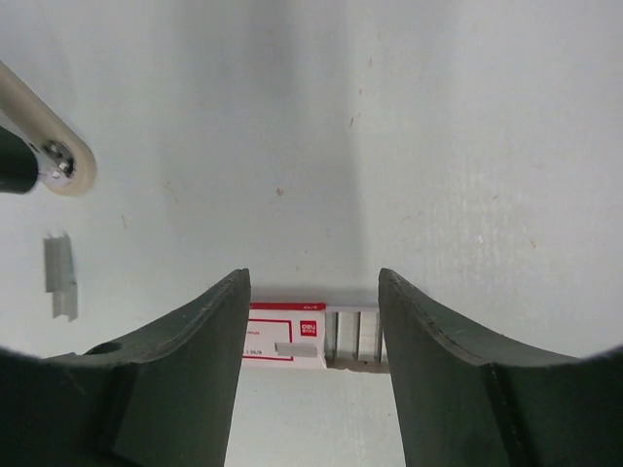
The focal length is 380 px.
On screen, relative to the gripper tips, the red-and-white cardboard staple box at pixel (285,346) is lower.
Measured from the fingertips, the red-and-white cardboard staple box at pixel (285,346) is 9 cm away.
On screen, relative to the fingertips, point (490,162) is higher.
